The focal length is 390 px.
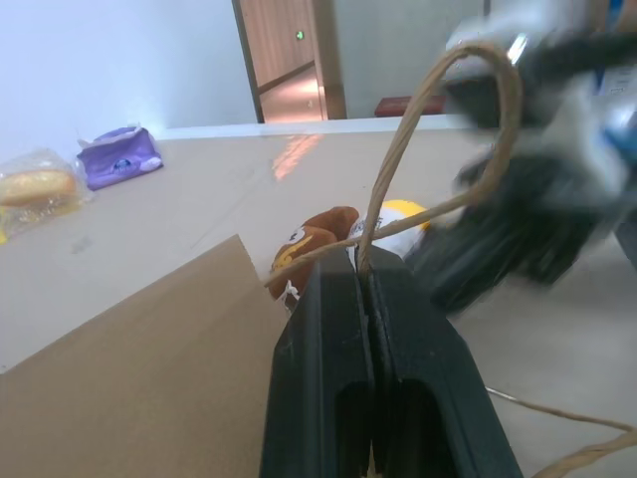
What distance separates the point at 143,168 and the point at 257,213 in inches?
11.85

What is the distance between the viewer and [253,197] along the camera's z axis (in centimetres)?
49.6

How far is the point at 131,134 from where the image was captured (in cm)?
65.1

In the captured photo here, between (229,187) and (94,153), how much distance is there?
26.8 cm

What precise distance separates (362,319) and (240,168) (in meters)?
0.56

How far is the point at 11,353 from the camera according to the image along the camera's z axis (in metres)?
0.31

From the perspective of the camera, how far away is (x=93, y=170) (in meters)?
0.63

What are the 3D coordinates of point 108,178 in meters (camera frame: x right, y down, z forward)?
(-0.335, -0.093, 0.621)

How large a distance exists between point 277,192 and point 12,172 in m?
0.37

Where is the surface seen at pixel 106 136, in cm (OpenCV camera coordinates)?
(-35.3, -16.6, 64.6)

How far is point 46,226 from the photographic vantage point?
0.53 metres

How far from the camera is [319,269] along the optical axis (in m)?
0.08

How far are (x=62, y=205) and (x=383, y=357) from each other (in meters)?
0.62

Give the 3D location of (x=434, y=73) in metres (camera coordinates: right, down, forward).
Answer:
(0.022, -0.031, 0.075)

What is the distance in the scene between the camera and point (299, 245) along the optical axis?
0.29 m

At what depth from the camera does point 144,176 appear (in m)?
0.64

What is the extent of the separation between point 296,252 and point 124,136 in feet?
1.65

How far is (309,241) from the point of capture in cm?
29.3
